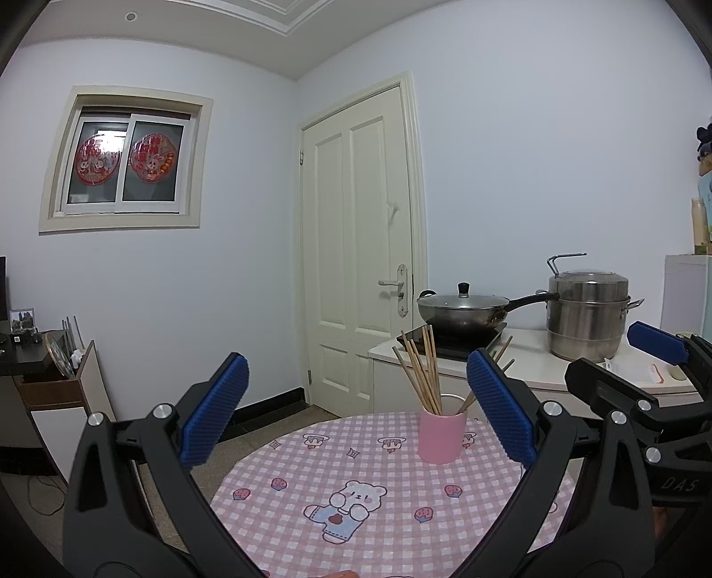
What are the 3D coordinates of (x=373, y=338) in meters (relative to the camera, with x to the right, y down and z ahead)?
(0.080, 0.345, 1.461)

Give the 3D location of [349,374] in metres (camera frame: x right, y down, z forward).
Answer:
(-0.056, 0.612, 1.601)

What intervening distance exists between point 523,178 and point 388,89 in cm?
89.8

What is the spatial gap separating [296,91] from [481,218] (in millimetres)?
1791

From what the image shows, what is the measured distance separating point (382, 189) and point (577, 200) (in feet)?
3.050

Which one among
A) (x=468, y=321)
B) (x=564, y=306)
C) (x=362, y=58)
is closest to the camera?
(x=564, y=306)

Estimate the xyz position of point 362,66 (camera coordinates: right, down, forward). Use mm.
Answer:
(21, -1330, 1392)

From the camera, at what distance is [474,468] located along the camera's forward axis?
0.346m

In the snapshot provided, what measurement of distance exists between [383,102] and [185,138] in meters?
1.237

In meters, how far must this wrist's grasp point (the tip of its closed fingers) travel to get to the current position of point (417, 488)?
0.366

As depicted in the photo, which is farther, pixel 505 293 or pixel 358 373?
pixel 358 373

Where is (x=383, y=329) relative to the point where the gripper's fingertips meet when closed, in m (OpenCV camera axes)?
(0.130, 0.251, 1.280)

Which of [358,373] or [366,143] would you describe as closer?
[366,143]

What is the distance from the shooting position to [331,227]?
162.5 cm

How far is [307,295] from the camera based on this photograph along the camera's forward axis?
5.943 feet

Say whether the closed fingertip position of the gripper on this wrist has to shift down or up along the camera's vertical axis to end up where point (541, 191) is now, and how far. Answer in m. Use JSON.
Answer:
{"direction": "up", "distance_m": 0.353}

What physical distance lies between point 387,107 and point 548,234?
3.419 ft

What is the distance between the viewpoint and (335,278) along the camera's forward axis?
5.328 ft

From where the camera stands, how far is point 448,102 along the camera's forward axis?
107.0 centimetres

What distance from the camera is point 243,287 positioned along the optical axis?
1.603 metres

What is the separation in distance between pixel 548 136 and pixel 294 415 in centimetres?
213.8

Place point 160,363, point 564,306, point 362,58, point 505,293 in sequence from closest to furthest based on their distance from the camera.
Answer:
point 564,306 < point 505,293 < point 160,363 < point 362,58

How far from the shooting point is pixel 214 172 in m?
1.433

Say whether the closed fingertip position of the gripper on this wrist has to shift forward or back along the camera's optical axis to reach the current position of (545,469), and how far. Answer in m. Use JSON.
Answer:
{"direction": "back", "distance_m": 0.089}

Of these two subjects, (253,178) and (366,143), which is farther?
(253,178)

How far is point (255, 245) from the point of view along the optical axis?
5.441 ft

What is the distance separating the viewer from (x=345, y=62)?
58.31 inches
